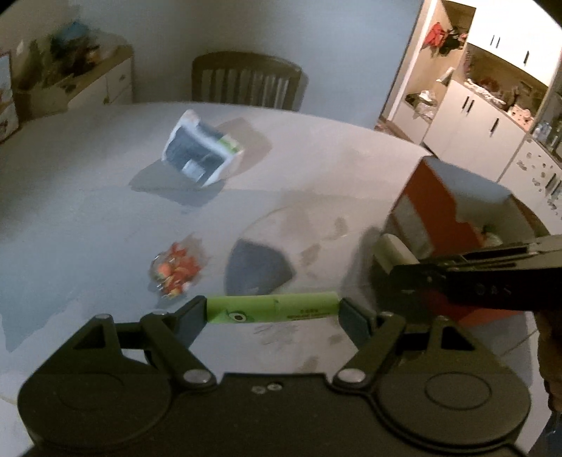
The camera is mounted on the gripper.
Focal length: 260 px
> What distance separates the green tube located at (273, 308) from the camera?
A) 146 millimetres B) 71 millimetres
A
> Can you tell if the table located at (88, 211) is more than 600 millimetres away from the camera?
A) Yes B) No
B
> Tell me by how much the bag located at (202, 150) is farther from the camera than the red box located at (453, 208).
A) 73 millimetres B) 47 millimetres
A
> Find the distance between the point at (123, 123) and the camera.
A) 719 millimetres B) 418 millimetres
B
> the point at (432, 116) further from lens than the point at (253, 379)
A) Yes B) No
A
